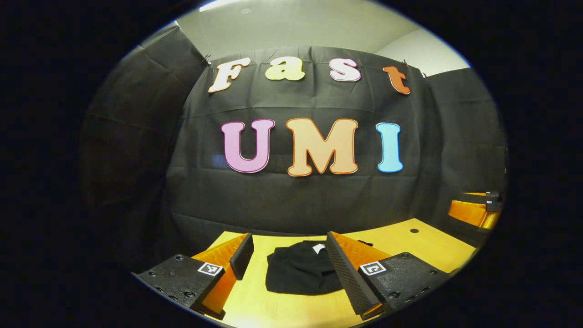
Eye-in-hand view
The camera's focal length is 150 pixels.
depth to the spot at (x=363, y=65) (cm) ... 60.8
the spot at (x=194, y=227) z-depth (cm) ... 64.5
the spot at (x=267, y=153) distance to camera (cm) ... 68.4
the spot at (x=340, y=179) distance from the spot at (x=194, y=227) (cm) ... 88.8
d(the spot at (x=340, y=146), the spot at (x=270, y=231)) (cm) ... 59.1
range to the spot at (x=292, y=112) (cm) ... 67.1
estimated depth of the spot at (x=340, y=179) (cm) ... 65.3
d(the spot at (x=363, y=65), the spot at (x=292, y=112)) (cm) ... 62.7
